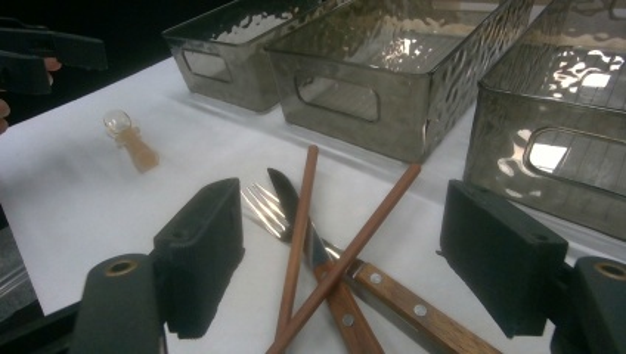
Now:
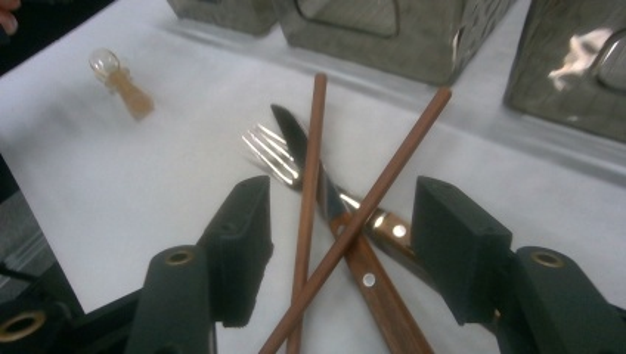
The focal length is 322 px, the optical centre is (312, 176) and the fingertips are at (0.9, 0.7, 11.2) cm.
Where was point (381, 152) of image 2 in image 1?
[362, 214]
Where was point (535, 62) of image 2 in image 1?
[484, 150]
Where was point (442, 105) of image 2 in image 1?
[413, 177]
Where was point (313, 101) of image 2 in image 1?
[306, 167]
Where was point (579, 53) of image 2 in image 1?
[514, 145]
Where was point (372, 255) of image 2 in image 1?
[352, 299]
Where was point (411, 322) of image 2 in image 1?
out of view
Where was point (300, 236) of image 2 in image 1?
[287, 281]
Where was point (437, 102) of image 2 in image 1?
[409, 174]
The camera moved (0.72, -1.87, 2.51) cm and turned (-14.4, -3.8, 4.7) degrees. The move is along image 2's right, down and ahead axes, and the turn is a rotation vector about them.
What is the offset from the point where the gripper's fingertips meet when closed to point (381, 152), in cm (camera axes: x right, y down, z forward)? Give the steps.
In image 1: (362, 214)
Lens distortion: small
With the camera's turn undone = (362, 214) rotated by (14.4, 3.8, -4.7) degrees = (384, 127)
Shift in y = 127 - 152 = -25 px
Pixels from centre = 127 - 176 = -49 px
Depth = (focal length · move down - pixels from centre · move ahead) / shift = (322 · (-1.87) - (-49) · 2.51) / (-25) = (-602.14 - (-122.99)) / (-25) = -479.15 / (-25) = 19.2 cm
Right of the camera = (x - centre x) · depth / focal length = (381 - 312) · 19.2 / 322 = 4.1 cm
Down from the camera = (y - centre y) · depth / focal length = (152 - 176) · 19.2 / 322 = -1.4 cm
Offset = (right, down, depth) - fingertips = (4.1, -1.4, 19.2) - (0.9, 0.7, 11.2) = (3.2, -2.1, 8.0) cm
If I closed now, would that point be between the fingertips? no
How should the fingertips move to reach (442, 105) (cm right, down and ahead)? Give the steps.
In image 1: (413, 177)
Lens distortion: small
With the camera's turn undone = (413, 177) rotated by (14.4, 3.8, -4.7) degrees = (437, 84)
Shift in y = 84 - 105 = -21 px
Pixels from centre = 84 - 176 = -92 px
Depth = (focal length · move down - pixels from centre · move ahead) / shift = (322 · (-1.87) - (-92) · 2.51) / (-21) = (-602.14 - (-230.92)) / (-21) = -371.22 / (-21) = 17.7 cm
Right of the camera = (x - centre x) · depth / focal length = (442 - 312) · 17.7 / 322 = 7.1 cm
Down from the camera = (y - centre y) · depth / focal length = (105 - 176) · 17.7 / 322 = -3.9 cm
Offset = (right, down, depth) - fingertips = (7.1, -3.9, 17.7) - (0.9, 0.7, 11.2) = (6.2, -4.6, 6.5) cm
If I closed now, would that point be between the fingertips? no
